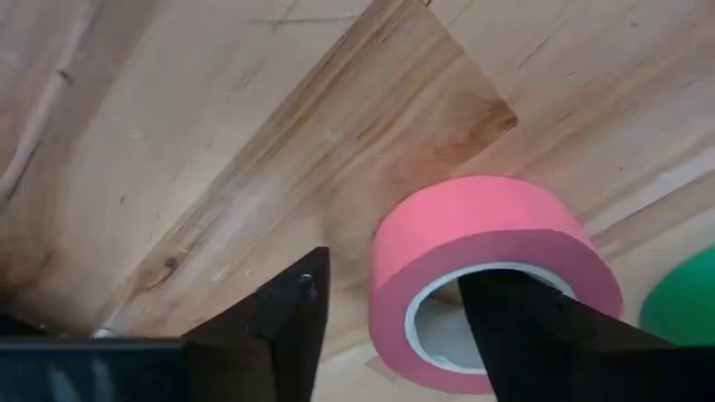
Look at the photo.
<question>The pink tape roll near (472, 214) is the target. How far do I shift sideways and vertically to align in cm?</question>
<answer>right: 1; up: 3</answer>
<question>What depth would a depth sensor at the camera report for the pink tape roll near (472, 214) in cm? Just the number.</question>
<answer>8</answer>
